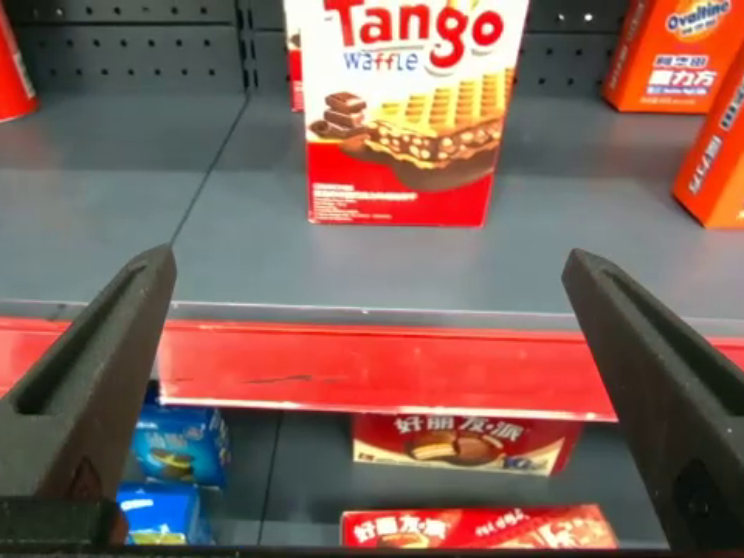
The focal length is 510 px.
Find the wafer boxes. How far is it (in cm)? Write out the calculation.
Position in the image: (405, 107)
Edges: (304, 113), (506, 113)
Size in pixels = 506 - 304 = 202 px
Actual size ≈ 9.5 cm
Distance = focal length · actual size / size in pixels = 510 · 9.5 / 202 = 24.0 cm
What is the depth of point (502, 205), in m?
0.30
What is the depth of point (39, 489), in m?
0.06
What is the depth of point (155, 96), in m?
0.45
